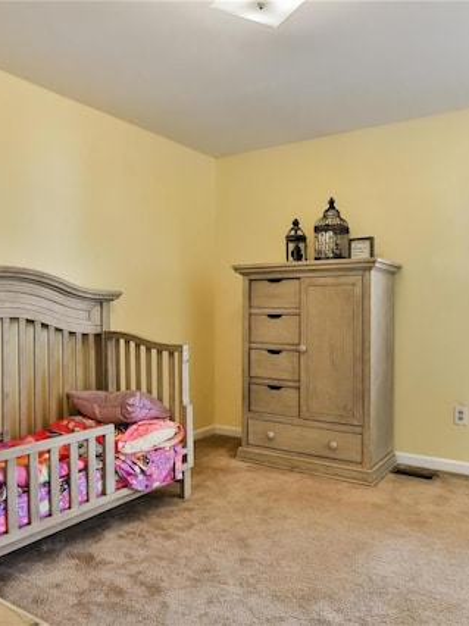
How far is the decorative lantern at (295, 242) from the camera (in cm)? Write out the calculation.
Edge pixels: (295, 218), (295, 261)
Actual size ~ 29.6 cm
Size in the image = 261 - 218 = 43 px
Focal length ~ 510 px
Distance from the camera = focal length * actual size / size in the image = 510 * 29.6 / 43 = 351.1 cm
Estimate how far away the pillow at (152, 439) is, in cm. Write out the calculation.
Edge pixels: (115, 443), (182, 427)
Actual size ~ 33.0 cm
Size in the image = sqrt((182 - 115)**2 + (443 - 427)**2) = 69 px
Distance from the camera = focal length * actual size / size in the image = 510 * 33.0 / 69 = 243.9 cm
